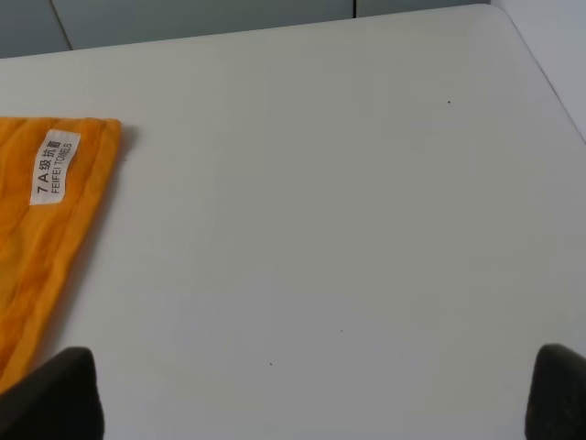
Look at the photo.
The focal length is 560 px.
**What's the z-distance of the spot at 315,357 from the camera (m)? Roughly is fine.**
0.40 metres.

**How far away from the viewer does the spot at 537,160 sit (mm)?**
506 millimetres.

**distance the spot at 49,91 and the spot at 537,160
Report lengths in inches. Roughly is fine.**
19 inches.

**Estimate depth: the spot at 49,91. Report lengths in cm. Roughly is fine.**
60 centimetres.

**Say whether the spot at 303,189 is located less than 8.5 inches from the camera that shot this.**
No.

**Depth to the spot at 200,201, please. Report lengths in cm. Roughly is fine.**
49 centimetres.

